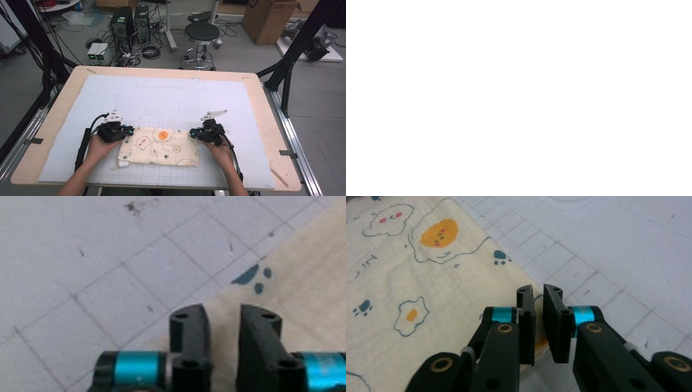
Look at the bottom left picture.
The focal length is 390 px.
1. If I'm looking through this camera, how far away is the surface at 75,382, in millimetres?
110
2. If I'm looking through this camera, how far away is the surface at 140,235, in millimetres?
140
3. If I'm looking through this camera, how far away is the surface at 254,317, in millimetres?
94
